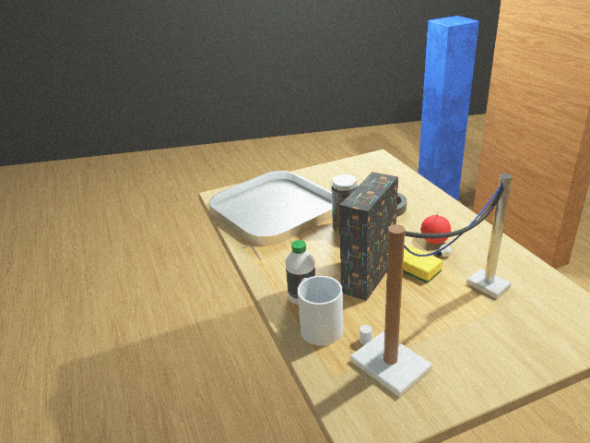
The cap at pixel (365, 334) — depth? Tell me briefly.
Roughly 97 cm from the viewpoint.

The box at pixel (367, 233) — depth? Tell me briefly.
Roughly 100 cm from the viewpoint.

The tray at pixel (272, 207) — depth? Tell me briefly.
Roughly 144 cm from the viewpoint.

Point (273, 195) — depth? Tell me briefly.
Roughly 149 cm from the viewpoint.

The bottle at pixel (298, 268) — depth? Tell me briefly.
Roughly 104 cm from the viewpoint.

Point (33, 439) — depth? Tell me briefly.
Roughly 172 cm from the viewpoint.

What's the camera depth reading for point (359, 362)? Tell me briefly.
Looks like 93 cm.

